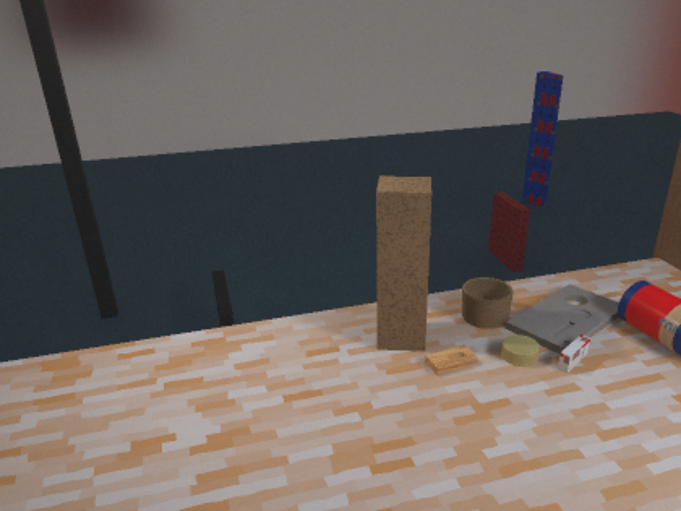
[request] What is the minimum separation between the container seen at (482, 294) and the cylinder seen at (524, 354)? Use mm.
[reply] 50 millimeters
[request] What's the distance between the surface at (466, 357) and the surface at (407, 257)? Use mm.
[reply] 162 millimeters
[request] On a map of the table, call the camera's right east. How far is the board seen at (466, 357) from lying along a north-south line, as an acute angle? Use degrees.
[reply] 69 deg
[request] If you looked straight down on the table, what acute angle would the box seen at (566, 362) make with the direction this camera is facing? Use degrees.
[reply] 46 deg
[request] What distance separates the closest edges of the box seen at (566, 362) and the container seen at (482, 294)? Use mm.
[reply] 113 millimeters
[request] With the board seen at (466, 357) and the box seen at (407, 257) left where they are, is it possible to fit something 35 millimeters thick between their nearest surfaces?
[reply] No
